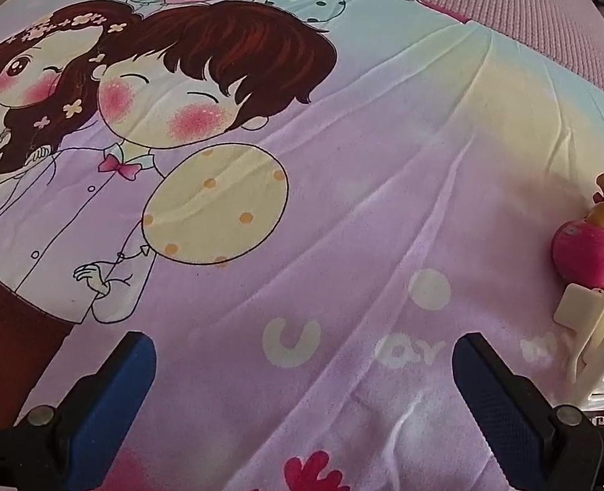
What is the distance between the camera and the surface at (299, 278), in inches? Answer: 5.9
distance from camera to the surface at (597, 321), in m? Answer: 0.125
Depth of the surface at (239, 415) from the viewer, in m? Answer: 0.124
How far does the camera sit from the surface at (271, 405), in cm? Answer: 12.6
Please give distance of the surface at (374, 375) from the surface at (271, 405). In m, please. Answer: 0.039
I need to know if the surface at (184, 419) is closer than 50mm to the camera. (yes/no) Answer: no
